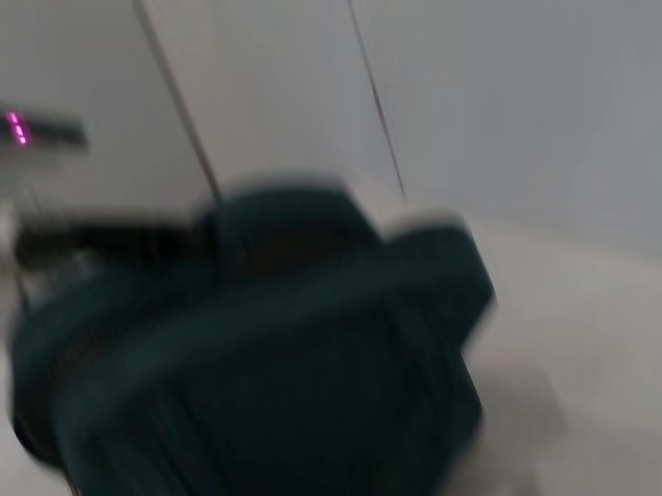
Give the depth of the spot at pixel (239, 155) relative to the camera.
Somewhere near 1091 mm.
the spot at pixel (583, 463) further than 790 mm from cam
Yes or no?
No
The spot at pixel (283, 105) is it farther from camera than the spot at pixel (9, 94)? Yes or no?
No
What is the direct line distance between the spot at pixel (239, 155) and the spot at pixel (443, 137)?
roughly 536 mm
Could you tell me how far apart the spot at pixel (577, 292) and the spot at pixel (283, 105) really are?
approx 485 mm
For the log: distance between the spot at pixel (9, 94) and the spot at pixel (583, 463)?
Close to 1139 mm.
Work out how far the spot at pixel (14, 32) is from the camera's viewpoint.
1130 mm, roughly.
